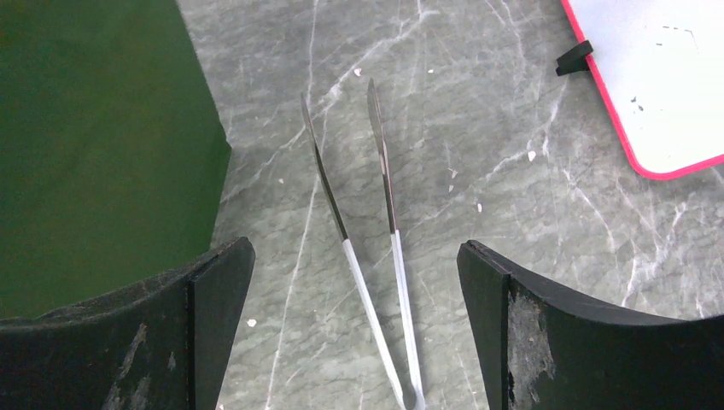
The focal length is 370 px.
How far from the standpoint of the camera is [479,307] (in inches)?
4.75

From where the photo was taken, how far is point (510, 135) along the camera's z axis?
1.190 ft

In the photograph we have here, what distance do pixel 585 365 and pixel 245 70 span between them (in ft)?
1.344

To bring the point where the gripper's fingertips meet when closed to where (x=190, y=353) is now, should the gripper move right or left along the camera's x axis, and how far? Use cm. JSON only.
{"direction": "left", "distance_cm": 4.3}

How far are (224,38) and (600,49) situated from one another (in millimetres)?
388

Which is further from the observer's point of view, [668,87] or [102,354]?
[668,87]

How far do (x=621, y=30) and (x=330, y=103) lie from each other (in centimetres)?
28.0

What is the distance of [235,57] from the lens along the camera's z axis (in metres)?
0.400

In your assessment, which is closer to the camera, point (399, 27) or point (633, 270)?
point (633, 270)

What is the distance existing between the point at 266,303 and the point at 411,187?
0.549 feet

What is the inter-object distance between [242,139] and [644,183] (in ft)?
1.275

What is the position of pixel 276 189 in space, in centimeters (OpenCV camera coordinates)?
(-8.8, -1.3, 35.4)

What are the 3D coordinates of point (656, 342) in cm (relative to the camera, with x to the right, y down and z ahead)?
(3.7, 1.8, 4.7)

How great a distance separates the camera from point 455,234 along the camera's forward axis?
1.100ft

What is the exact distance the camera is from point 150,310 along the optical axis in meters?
0.083

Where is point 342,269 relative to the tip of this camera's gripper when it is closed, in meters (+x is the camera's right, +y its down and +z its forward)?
(-0.017, 0.040, 0.181)

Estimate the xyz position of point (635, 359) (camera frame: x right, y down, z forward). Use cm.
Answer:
(3.7, 2.2, 5.1)

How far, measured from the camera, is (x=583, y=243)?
0.329m

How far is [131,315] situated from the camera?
0.077m

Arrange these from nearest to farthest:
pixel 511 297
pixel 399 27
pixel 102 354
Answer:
pixel 102 354, pixel 511 297, pixel 399 27

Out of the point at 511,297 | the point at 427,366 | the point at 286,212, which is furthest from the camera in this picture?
the point at 286,212

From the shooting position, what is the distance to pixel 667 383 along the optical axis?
49 mm

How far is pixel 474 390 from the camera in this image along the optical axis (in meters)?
0.297

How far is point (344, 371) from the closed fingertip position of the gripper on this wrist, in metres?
0.197

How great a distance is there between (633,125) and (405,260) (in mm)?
238

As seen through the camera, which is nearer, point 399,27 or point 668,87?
point 668,87

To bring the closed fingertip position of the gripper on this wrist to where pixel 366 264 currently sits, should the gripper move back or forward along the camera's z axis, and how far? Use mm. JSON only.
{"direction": "forward", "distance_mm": 181}
